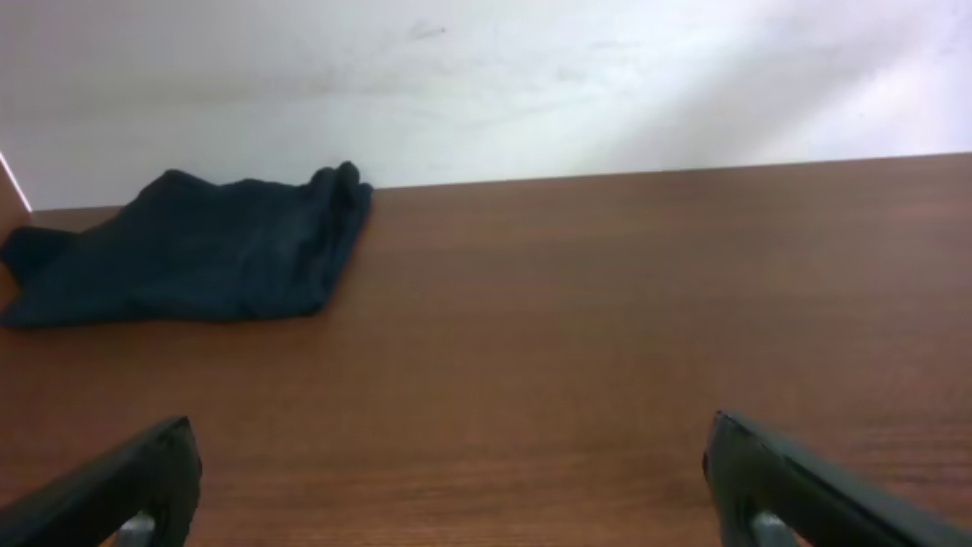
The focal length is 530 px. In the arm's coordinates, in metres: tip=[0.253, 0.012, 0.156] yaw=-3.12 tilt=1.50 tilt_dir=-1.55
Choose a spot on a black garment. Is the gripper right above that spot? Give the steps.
Black garment: pixel (212, 253)
Spot straight below the gripper: below the picture
Error right in the picture ~ -0.233 m
Error up in the picture ~ 0.348 m
Picture right, in the arm's axes = (cos(yaw), sin(yaw)) = (cos(-3.12), sin(-3.12)) = (-1.000, -0.022)
Picture up, in the arm's axes = (-sin(yaw), cos(yaw)) = (0.022, -1.000)
Move = error right * picture right + error up * picture up = -0.233 * (-1.000, -0.022) + 0.348 * (0.022, -1.000) = (0.241, -0.343) m
New position = tip + move = (0.253, 0.012) + (0.241, -0.343) = (0.494, -0.331) m
Distance to move = sqrt(0.241**2 + (-0.343)**2) = 0.419 m
Lined up (within 0.02 m)? 0.419 >= 0.02, so no
